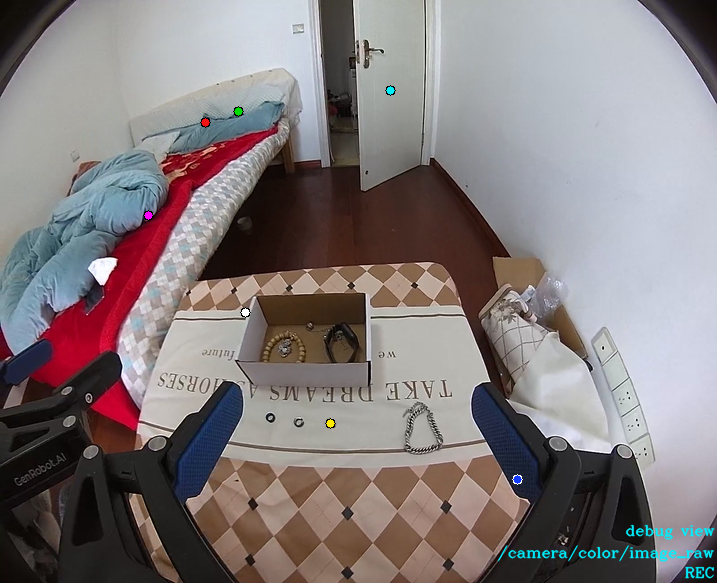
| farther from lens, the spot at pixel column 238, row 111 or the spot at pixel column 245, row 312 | the spot at pixel column 238, row 111 |
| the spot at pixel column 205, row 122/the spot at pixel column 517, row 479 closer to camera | the spot at pixel column 517, row 479 |
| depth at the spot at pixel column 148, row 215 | 66 centimeters |
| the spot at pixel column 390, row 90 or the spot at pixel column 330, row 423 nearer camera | the spot at pixel column 330, row 423 |
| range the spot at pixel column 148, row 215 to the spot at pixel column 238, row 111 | 154 centimeters |
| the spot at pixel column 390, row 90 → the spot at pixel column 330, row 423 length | 193 centimeters |
